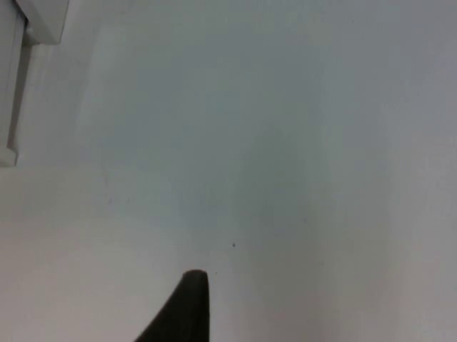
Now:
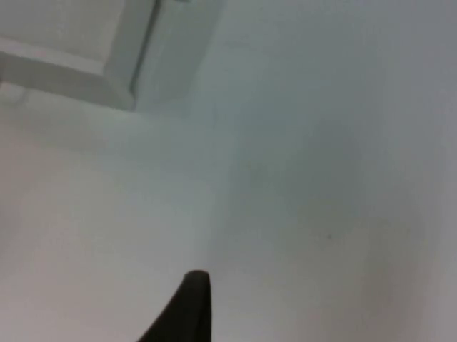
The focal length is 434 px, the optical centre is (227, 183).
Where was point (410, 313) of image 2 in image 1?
[326, 300]
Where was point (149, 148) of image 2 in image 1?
[42, 199]
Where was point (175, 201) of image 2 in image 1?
[78, 247]
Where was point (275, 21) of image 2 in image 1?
[147, 48]
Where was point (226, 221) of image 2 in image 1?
[134, 255]
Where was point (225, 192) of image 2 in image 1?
[128, 226]
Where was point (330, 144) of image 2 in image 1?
[222, 156]
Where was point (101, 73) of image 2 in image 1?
out of view
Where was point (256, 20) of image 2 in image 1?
[128, 50]
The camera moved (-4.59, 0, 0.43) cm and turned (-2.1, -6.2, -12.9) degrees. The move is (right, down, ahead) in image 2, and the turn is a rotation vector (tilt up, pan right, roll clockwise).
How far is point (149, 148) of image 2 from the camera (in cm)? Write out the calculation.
Same point in image 1: (42, 199)
Lens distortion: small
With the camera's turn undone = (42, 199) rotated by (2.1, 6.2, 12.9) degrees = (98, 148)
Disparity in x = 98 - 149 = -51 px
Pixels from centre = 98 - 227 = -129 px
Depth = (focal length * move right - pixels from centre * move ahead) / disparity = (434 * (-4.59) - (-129) * 0.43) / (-51) = (-1992.06 - (-55.47)) / (-51) = -1936.59 / (-51) = 38.0 cm
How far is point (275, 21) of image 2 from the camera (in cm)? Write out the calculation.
Same point in image 1: (147, 48)
Lens distortion: small
With the camera's turn undone = (147, 48) rotated by (2.1, 6.2, 12.9) degrees = (228, 23)
Disparity in x = 228 - 275 = -47 px
Pixels from centre = 228 - 227 = 1 px
Depth = (focal length * move right - pixels from centre * move ahead) / disparity = (434 * (-4.59) - 1 * 0.43) / (-47) = (-1992.06 - 0.43) / (-47) = -1992.49 / (-47) = 42.4 cm
